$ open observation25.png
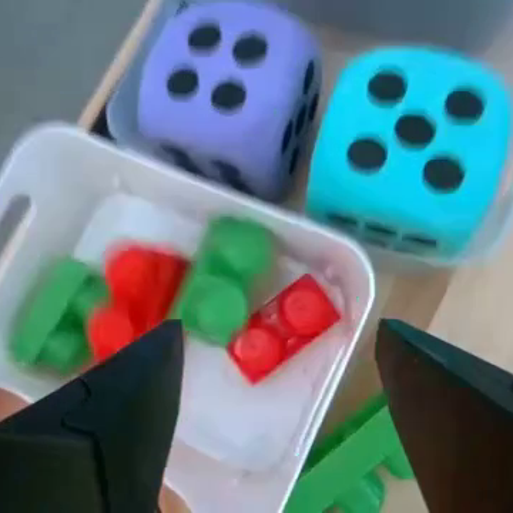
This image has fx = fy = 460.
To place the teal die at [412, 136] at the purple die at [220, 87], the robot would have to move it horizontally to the left in the image.
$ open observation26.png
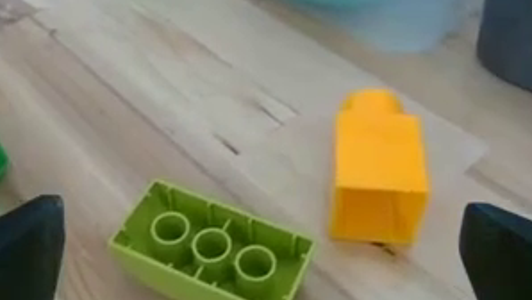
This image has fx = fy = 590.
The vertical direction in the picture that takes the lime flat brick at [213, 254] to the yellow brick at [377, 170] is up.
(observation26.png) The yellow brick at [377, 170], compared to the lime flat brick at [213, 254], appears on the right side in the image.
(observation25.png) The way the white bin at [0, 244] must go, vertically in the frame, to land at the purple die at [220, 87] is up.
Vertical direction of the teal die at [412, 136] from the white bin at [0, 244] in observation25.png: up
